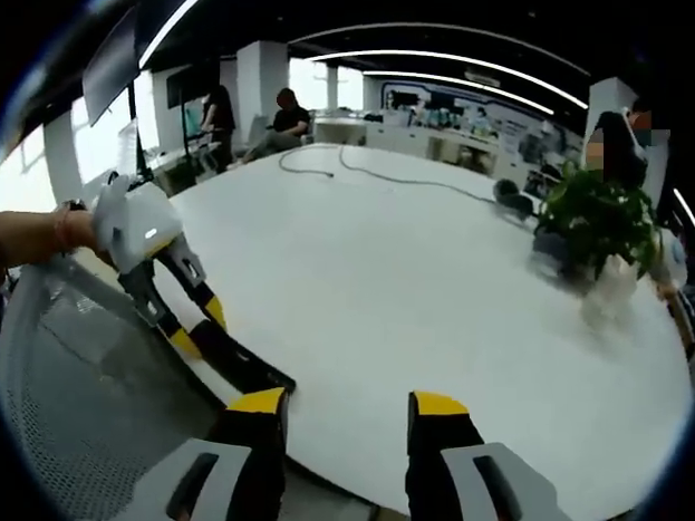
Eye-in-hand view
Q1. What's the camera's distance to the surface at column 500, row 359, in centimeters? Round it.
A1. 23 cm

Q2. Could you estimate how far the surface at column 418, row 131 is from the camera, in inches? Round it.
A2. 91 in

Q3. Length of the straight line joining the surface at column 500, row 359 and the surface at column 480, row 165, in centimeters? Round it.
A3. 452 cm

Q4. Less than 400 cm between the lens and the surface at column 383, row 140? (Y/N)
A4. Y

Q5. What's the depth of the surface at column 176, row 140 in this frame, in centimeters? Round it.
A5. 289 cm

